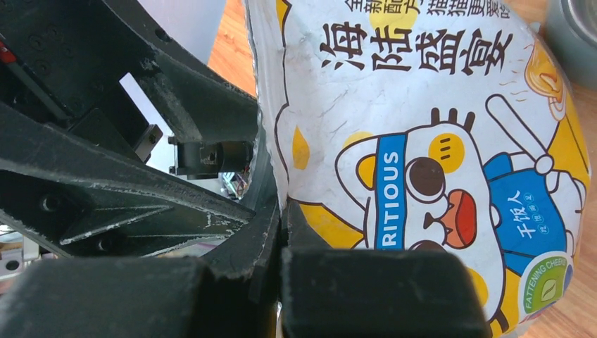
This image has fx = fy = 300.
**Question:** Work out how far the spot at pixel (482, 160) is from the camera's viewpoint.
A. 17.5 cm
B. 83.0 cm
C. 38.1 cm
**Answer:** A.

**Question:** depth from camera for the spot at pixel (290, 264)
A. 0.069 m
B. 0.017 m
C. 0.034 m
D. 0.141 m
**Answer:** C.

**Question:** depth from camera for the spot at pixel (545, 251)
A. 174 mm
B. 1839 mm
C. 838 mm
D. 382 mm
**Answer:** A.

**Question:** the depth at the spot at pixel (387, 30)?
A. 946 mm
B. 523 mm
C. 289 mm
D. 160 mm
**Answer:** D.

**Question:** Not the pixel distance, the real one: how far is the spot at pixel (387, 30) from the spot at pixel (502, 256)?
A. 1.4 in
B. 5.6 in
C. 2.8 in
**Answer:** B.

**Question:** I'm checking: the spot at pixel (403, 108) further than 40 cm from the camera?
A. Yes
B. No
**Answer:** B.

